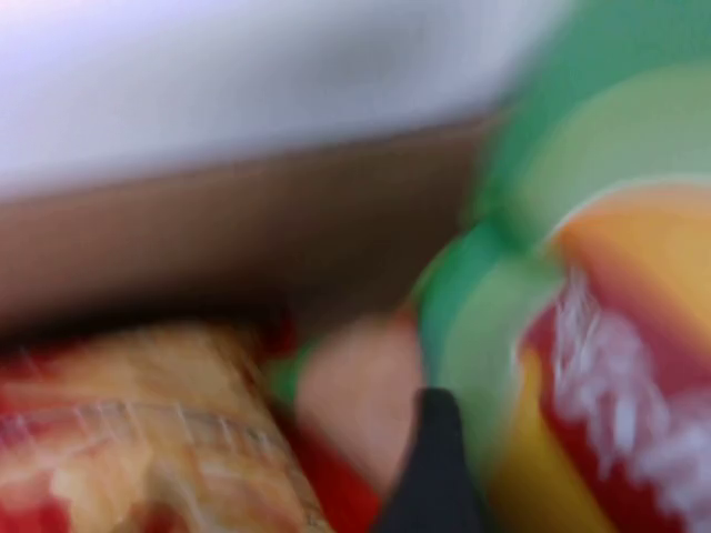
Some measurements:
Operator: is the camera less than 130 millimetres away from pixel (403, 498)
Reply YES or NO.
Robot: YES
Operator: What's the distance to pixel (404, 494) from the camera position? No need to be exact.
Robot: 79 millimetres
